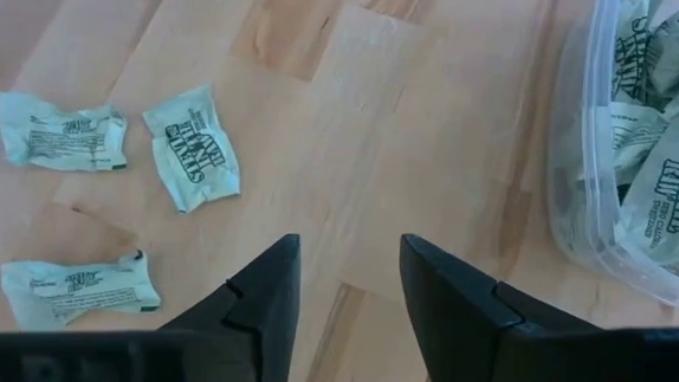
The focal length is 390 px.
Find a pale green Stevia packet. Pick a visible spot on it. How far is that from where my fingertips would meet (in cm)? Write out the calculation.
Where the fingertips would meet: pixel (358, 256), depth ≈ 10.9 cm
Pale green Stevia packet: pixel (52, 291), depth ≈ 14.6 cm
Forward = object depth − fingertip depth = 14.6 − 10.9 = 3.7 cm
Right of the fingertips ≈ -11.4 cm
Down from the fingertips ≈ 2.0 cm
Distance = √(forward² + right² + down²) = √(3.7² + (-11.4)² + 2.0²) = 12.2 cm
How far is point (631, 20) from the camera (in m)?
0.149
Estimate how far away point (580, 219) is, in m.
0.135
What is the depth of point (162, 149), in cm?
16.6
